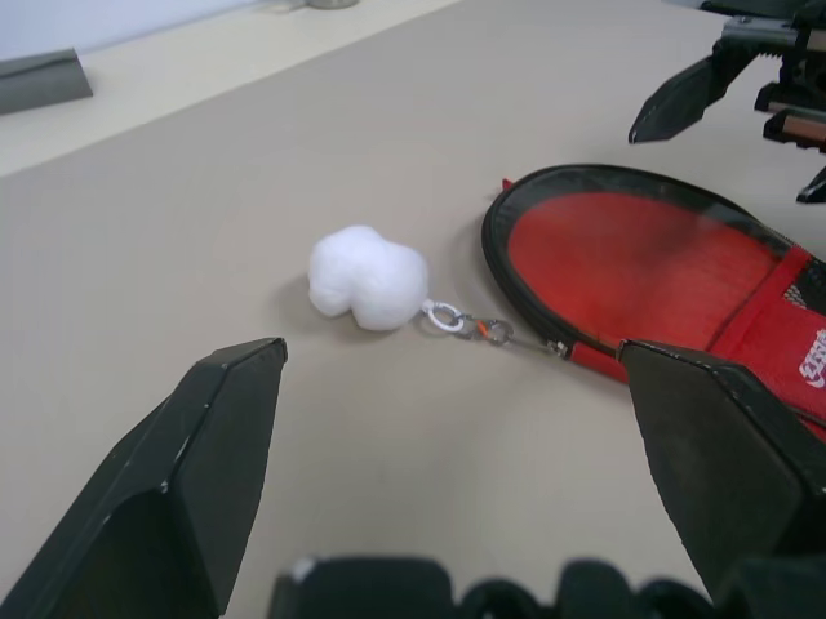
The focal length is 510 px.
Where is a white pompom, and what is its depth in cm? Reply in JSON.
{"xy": [371, 276], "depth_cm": 25.9}
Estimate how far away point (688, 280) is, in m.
0.29
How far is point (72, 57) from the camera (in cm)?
49.3
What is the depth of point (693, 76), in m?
0.25
